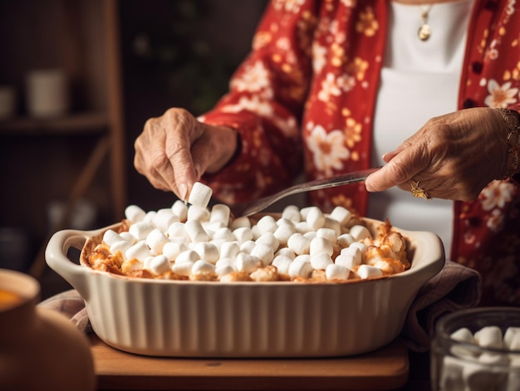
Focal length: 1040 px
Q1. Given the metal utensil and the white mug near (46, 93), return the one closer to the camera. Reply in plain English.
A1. Closer: the metal utensil

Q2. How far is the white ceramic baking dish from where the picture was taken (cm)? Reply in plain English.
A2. Close to 95.9 cm.

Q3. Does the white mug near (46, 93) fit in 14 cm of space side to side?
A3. Yes

